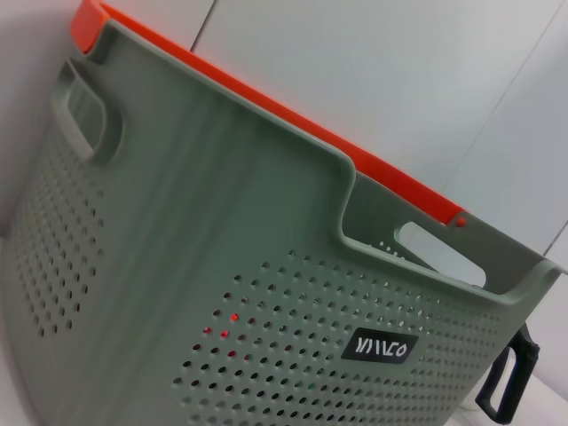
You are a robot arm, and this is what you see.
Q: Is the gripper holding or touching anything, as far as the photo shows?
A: No gripper fingers can be clearly seen, so I can't tell whether it is holding or touching anything.
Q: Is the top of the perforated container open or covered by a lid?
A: Open, with no lid
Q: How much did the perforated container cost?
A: Can't tell from the photo
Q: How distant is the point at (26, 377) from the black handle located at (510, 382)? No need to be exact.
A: Roughly 0.47 m.
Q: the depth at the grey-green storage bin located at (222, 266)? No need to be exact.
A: Roughly 0.24 m.
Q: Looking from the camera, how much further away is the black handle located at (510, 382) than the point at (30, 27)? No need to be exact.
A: Around 0.18 m deeper.
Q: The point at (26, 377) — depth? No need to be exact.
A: The point at (26, 377) sits about 0.31 m away.
